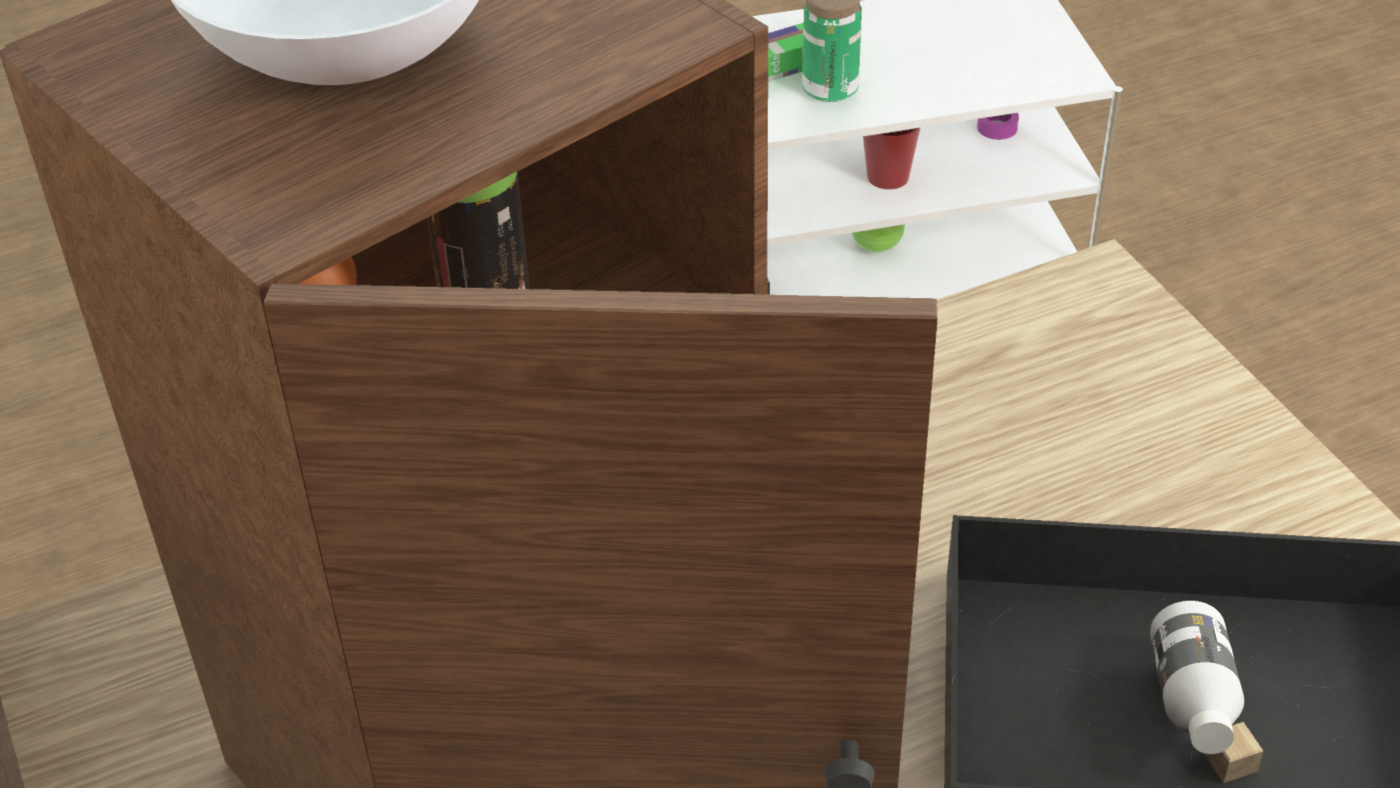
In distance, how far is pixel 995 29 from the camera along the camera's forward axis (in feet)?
7.769

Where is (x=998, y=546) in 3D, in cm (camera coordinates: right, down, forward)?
(24.0, 12.2, 155.5)

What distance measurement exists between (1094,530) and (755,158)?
57.6 centimetres

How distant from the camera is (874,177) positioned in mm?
2364

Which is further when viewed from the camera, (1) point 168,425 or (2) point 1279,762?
(2) point 1279,762

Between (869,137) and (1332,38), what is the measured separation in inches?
65.12

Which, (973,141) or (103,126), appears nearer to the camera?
(103,126)

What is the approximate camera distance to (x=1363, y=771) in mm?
1442

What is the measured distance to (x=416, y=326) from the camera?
88.5cm

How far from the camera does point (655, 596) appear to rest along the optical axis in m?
1.006

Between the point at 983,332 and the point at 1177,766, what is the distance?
502 mm

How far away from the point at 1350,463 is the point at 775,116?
3.643 feet

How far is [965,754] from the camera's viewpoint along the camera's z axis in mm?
1461

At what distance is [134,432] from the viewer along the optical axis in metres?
1.202

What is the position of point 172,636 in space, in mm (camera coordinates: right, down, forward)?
(-426, 196, 1564)

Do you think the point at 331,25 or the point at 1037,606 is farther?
the point at 1037,606

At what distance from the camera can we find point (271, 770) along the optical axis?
1.360m
